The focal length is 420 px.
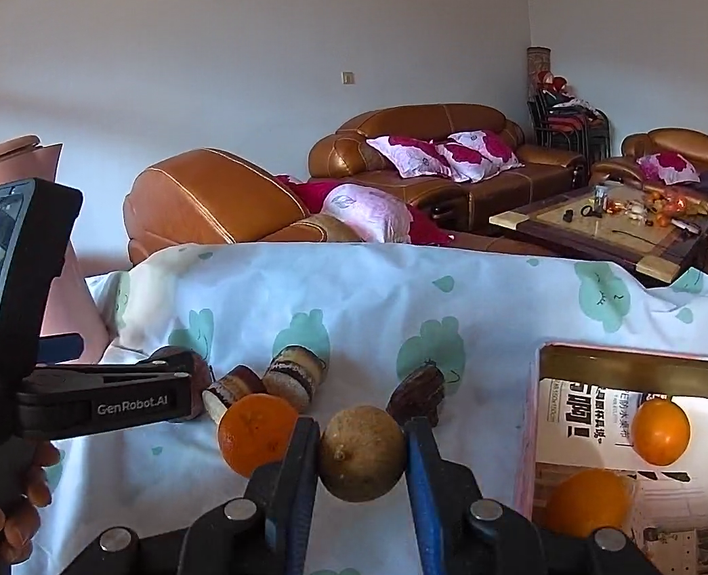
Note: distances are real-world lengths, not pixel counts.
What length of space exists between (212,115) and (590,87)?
366.3 centimetres

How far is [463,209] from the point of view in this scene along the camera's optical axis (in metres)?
2.209

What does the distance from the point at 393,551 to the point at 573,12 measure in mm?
4920

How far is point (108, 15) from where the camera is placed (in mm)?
1603

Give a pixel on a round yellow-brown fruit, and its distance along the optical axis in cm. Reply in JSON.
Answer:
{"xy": [362, 463], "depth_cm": 10.2}

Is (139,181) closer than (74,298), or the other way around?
(74,298)

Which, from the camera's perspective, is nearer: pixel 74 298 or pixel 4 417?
pixel 4 417

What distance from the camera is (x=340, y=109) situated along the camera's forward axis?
8.865 feet

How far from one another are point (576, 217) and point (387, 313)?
5.301 feet

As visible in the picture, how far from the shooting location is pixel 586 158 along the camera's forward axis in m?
3.276

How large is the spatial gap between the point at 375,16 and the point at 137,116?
6.032ft

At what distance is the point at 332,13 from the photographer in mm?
2422

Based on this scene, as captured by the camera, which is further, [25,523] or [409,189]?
[409,189]

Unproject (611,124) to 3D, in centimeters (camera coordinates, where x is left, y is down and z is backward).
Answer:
(-260.0, -172.9, -343.1)

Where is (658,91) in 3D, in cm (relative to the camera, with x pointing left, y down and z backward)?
(-291.7, -198.3, -290.0)

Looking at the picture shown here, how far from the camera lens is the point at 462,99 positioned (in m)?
3.353

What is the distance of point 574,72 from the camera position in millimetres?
3544

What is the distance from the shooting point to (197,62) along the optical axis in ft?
6.642
